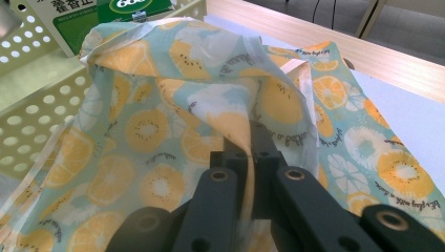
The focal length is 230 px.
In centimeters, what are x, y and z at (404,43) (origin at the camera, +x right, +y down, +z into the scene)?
(106.8, -48.1, 132.5)

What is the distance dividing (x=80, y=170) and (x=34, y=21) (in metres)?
0.28

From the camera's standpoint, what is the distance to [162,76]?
0.398 ft

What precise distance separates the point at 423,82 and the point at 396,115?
100mm

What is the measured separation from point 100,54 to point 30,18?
0.29m

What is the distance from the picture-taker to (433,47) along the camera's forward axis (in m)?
1.29

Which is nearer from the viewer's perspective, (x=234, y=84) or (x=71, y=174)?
(x=234, y=84)

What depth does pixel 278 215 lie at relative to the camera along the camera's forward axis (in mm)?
73

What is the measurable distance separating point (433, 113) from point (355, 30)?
56.24 inches

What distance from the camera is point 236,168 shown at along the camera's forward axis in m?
0.08

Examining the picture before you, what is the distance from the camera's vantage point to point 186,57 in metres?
0.12

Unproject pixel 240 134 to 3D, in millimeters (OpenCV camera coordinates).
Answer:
(7, 3, 92)

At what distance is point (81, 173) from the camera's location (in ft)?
0.57

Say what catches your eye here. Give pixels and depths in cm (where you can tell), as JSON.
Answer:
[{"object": "bag", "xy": [157, 130], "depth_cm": 18.0}, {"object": "basket wall", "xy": [32, 121], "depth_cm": 20.1}, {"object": "green box", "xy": [136, 9]}]

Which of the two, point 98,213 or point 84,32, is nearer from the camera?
point 98,213

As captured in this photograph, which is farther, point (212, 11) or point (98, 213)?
point (212, 11)

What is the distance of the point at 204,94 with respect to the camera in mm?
112

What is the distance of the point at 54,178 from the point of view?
0.17m
